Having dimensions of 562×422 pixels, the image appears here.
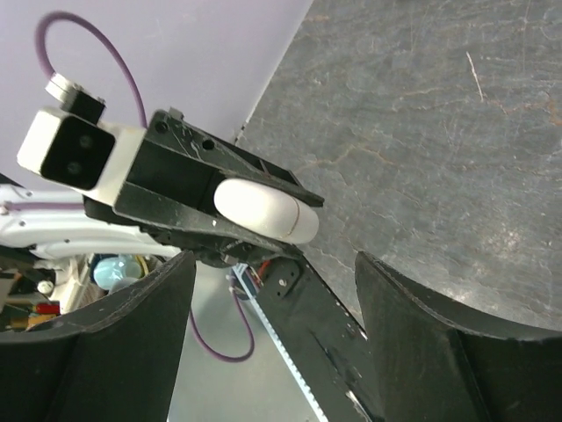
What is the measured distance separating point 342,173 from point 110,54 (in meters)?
0.45

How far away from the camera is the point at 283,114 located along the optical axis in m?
0.62

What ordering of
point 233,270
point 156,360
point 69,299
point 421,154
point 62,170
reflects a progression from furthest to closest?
point 69,299, point 233,270, point 421,154, point 62,170, point 156,360

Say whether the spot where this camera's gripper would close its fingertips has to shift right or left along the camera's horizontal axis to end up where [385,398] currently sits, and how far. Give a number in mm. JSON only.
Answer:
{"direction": "right", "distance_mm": 36}

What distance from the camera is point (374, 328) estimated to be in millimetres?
119

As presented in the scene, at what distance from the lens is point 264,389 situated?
0.52 m

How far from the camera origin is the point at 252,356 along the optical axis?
549 millimetres

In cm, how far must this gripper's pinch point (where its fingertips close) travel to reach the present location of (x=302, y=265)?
37.1

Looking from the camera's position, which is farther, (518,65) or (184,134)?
(518,65)

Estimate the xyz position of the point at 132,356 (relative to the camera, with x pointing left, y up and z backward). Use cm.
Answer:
(3.6, -3.6, -8.4)

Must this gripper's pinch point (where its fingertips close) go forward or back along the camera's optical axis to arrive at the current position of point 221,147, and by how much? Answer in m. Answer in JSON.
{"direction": "forward", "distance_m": 0.061}

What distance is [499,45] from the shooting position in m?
0.37

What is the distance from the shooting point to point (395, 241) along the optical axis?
0.41 metres

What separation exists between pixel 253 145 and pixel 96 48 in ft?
1.02

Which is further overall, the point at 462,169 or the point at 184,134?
the point at 462,169

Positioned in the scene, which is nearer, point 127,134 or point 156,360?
point 156,360

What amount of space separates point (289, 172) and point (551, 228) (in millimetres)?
250

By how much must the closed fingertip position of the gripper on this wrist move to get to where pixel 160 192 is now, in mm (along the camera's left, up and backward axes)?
(77, 34, -78)

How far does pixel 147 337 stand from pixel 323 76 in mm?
550

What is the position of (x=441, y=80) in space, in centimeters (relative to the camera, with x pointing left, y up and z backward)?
(-19.6, 15.9, -41.3)

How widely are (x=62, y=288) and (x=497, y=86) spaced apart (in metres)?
1.43

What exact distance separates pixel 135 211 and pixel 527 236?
0.34 meters

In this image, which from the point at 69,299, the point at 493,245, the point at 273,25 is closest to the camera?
the point at 493,245

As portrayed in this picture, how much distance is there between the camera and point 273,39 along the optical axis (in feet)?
2.32

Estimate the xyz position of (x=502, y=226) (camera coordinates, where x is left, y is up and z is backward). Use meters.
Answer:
(-0.220, -0.014, -0.334)

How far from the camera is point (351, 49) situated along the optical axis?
0.53m

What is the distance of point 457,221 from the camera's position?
1.201ft
